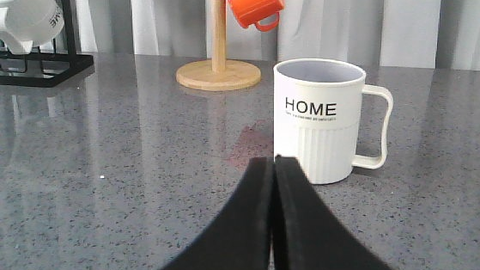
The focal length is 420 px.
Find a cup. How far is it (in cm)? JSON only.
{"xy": [318, 100], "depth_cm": 34.7}
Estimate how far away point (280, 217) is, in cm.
9.0
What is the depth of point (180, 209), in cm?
34.0
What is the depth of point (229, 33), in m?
0.78
